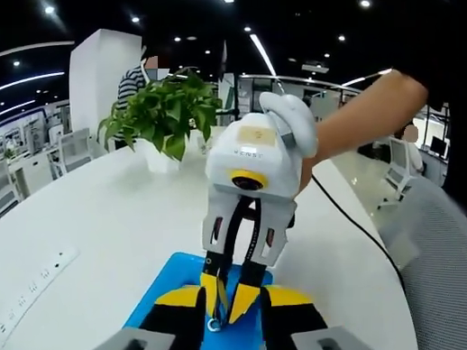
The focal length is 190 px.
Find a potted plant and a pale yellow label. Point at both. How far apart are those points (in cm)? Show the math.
Potted plant: pixel (154, 119), depth ≈ 45.8 cm
Pale yellow label: pixel (249, 134), depth ≈ 12.1 cm
Gap across the image ≈ 28.8 cm
Depth gap = 45.8 - 12.1 = 33.7 cm
Straight-line distance = sqrt(gap across the image^2 + depth gap^2) = sqrt(28.8^2 + 33.7^2) = 44.3 cm
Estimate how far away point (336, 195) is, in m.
0.48
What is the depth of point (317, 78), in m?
4.72
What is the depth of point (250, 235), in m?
0.34
